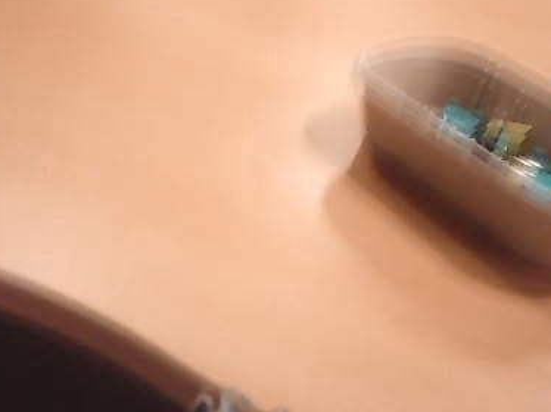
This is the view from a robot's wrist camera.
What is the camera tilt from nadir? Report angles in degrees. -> 53
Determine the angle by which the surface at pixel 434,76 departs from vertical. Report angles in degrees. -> 18
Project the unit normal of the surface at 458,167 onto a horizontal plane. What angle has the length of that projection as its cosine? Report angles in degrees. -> 19
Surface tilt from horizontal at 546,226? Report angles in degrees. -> 71
